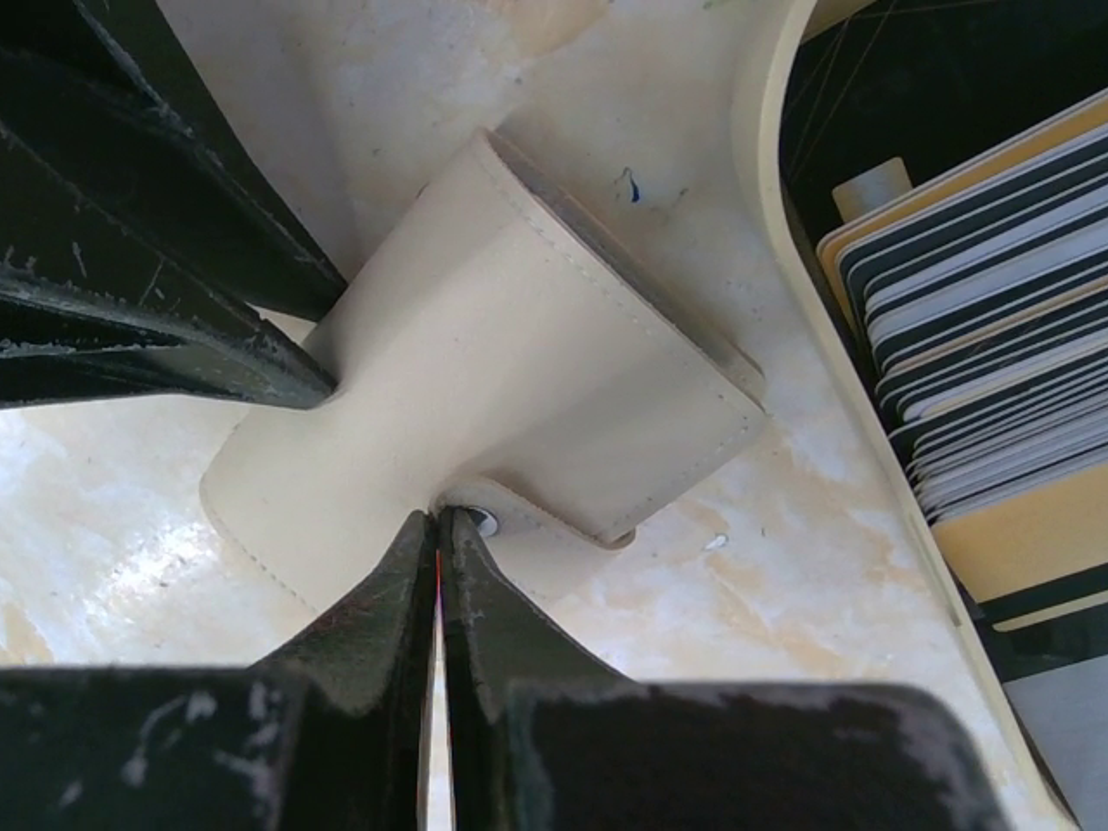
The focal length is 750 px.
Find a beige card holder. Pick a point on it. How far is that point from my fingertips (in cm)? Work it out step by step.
Where the fingertips would meet: pixel (441, 524), depth ≈ 14.9 cm
Beige card holder: pixel (534, 399), depth ≈ 13.6 cm
Ahead = object depth - fingertip depth = 13.6 - 14.9 = -1.3 cm
Right of the fingertips ≈ 1.7 cm
Down from the fingertips ≈ -2.4 cm
Straight-line distance = sqrt(ahead^2 + right^2 + down^2) = sqrt((-1.3)^2 + 1.7^2 + (-2.4)^2) = 3.2 cm
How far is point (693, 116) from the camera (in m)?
0.13
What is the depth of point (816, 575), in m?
0.17
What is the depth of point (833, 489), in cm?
16.2
